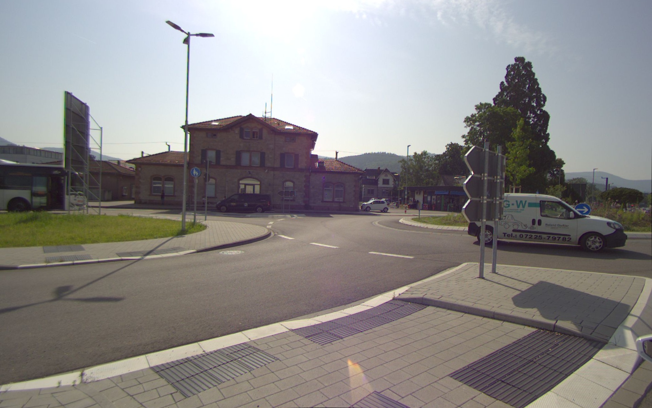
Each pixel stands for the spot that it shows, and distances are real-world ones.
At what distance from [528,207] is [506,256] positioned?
3.59 meters

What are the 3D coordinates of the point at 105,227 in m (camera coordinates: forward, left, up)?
(12.34, 8.23, -0.75)

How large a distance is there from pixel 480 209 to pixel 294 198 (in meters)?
33.9

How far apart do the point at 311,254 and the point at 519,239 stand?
824cm

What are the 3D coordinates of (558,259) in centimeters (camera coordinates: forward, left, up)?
(876, -602, -133)

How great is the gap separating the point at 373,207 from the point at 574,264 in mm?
35051

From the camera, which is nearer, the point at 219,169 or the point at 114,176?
the point at 219,169

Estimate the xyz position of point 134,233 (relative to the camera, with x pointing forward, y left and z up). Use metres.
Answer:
(11.98, 6.95, -0.91)

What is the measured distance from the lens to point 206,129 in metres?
38.4

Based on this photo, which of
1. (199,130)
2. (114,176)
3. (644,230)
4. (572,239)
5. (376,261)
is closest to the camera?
(376,261)

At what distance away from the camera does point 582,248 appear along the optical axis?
10.7 m

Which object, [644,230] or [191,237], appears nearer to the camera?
[191,237]

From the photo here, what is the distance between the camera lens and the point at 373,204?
140 feet

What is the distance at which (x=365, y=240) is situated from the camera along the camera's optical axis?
12.2 m

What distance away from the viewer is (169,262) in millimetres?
7915

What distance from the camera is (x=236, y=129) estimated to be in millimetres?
38567

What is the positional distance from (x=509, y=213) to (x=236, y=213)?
65.5ft

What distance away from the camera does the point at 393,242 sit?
38.4 ft

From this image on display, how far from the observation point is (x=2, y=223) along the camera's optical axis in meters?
11.6

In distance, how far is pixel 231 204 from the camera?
105 ft

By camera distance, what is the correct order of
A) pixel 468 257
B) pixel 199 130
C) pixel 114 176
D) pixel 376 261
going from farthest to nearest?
pixel 114 176 → pixel 199 130 → pixel 468 257 → pixel 376 261

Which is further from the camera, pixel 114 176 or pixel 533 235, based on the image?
pixel 114 176

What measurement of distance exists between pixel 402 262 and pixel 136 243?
7.87m
